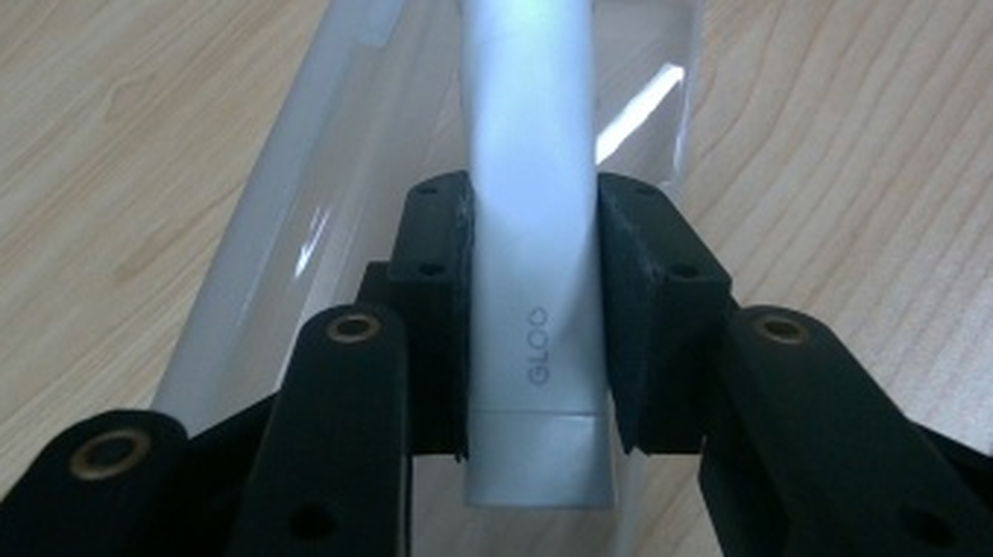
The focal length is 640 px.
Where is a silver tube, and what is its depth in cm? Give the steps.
Location: (528, 221)
Edge pixels: (475, 225), (595, 223)
Apparent span = √((595 - 475)² + (225 - 223)²) = 120 px
True span ≈ 1.8 cm
Depth = focal length · true span / apparent span = 640 · 1.8 / 120 = 9.6 cm
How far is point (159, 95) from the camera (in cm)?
21.2
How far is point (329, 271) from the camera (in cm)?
16.7
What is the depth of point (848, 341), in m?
0.136
